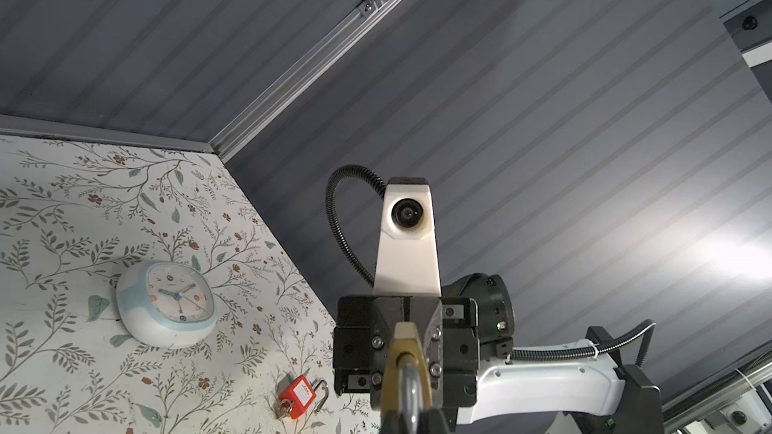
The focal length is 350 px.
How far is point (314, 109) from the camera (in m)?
0.76
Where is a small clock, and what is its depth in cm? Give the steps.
Pixel: (165, 304)
Edge pixels: (166, 261), (166, 348)
Apparent size = 348 - 261 = 87 px
True size ≈ 9.7 cm
Depth = focal length × true size / apparent size = 350 × 9.7 / 87 = 39.0 cm
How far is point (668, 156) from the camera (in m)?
0.69
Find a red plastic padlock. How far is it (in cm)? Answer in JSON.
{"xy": [297, 397], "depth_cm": 49.6}
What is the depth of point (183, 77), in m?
0.55
